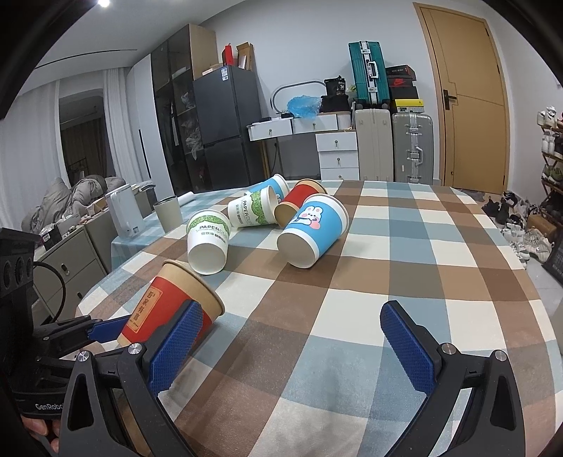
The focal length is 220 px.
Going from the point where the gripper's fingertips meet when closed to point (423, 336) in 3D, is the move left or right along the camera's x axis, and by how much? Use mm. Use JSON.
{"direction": "right", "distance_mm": 53}

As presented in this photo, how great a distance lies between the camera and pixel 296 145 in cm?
219.6

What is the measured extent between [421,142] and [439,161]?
2.302 ft

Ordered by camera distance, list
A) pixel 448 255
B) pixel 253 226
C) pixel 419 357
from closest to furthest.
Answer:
1. pixel 419 357
2. pixel 448 255
3. pixel 253 226

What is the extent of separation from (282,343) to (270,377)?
0.115 feet

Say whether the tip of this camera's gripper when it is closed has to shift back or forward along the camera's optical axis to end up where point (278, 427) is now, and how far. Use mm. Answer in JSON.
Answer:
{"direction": "back", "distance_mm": 22}

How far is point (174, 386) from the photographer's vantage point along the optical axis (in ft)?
0.450

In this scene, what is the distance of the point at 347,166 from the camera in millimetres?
1776

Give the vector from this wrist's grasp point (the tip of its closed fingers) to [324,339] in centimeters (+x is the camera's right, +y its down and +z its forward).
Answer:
(2.8, 4.7, 4.2)

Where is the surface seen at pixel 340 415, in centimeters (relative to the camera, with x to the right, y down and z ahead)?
(3.3, 11.7, 10.9)

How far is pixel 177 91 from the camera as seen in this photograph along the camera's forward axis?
2.061m

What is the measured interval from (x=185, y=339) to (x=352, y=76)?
2.541 metres

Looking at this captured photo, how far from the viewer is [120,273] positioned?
32.5 cm

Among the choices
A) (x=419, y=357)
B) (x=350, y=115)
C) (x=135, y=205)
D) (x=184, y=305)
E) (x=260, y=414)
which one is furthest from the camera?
(x=350, y=115)

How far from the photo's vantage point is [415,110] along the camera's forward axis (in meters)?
1.366

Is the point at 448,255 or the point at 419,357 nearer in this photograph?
the point at 419,357

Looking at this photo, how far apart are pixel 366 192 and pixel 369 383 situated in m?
0.457

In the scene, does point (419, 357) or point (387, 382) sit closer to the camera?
point (419, 357)

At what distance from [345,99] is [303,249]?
1882 mm

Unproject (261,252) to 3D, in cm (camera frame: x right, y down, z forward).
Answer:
(-4.4, 1.5, 31.9)

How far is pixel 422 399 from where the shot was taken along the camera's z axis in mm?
100

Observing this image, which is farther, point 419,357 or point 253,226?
point 253,226

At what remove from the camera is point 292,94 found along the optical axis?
2.041 m

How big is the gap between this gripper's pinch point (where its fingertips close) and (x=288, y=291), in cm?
10.6

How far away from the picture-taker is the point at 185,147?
2.413 m

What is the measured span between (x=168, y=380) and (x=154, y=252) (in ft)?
1.289

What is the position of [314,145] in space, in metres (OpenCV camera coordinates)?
(0.247, -1.034, 2.125)
